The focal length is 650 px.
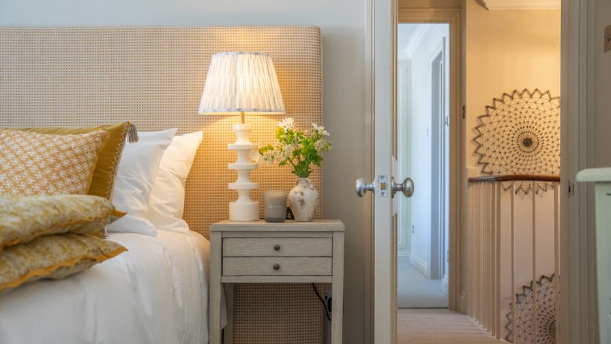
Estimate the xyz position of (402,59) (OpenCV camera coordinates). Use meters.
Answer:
(1.09, -1.26, 7.30)

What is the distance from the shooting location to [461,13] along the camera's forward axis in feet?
14.4

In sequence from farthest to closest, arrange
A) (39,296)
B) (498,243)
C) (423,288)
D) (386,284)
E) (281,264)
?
(423,288), (498,243), (281,264), (386,284), (39,296)

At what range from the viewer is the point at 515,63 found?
14.5ft

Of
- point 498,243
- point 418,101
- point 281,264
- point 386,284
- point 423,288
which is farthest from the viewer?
point 418,101

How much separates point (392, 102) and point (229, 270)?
90 centimetres

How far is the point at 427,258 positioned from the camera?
6.00 metres

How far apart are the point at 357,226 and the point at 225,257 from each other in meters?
0.68

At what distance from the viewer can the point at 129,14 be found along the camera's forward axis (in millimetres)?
2805

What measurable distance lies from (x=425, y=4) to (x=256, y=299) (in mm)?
2612

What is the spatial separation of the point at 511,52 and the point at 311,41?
2.22m

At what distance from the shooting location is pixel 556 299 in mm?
3729

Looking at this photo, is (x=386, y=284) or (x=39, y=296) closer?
(x=39, y=296)

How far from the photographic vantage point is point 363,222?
277 cm

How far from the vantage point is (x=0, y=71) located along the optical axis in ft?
8.95

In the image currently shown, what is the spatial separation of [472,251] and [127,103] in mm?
2541

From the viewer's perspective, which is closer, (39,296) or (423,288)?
(39,296)

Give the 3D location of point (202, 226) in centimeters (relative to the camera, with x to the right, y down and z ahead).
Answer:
(-43, 23, 271)

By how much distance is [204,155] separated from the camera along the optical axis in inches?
107

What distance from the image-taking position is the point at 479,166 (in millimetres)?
4441

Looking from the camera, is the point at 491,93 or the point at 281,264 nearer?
the point at 281,264

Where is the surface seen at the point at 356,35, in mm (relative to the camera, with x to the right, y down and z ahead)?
(217, -582, 2789)

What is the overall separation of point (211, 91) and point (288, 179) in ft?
1.67
